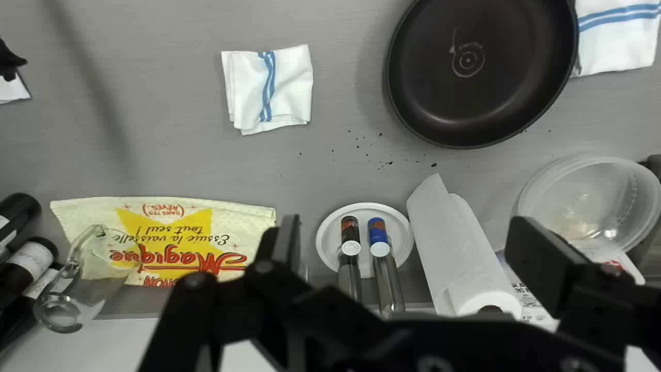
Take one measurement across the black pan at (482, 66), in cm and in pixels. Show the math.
Real span ~ 30.1 cm
Edges: (384, 74), (569, 74)
Span in the image = 569 - 384 = 185 px
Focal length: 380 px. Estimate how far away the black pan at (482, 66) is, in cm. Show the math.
Depth = focal length * real span / span in the image = 380 * 30.1 / 185 = 61.8 cm
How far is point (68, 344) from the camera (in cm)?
90.3
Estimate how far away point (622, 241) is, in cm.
76.5
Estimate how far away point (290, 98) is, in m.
0.715
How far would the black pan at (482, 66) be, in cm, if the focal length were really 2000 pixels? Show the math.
Depth = focal length * real span / span in the image = 2000 * 30.1 / 185 = 325.4 cm
